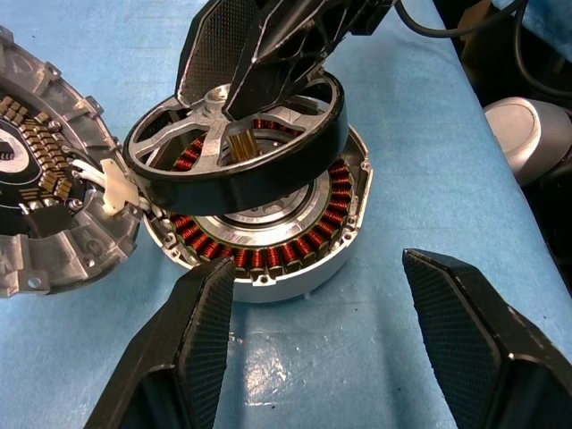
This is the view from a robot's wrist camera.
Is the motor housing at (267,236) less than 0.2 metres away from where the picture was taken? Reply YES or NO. YES
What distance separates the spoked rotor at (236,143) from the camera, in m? 0.118 metres
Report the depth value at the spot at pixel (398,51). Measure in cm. 22.1 centimetres
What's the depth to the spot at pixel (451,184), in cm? 17.6 centimetres
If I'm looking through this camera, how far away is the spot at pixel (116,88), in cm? 19.6 centimetres
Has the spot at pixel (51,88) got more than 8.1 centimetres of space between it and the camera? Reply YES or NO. YES
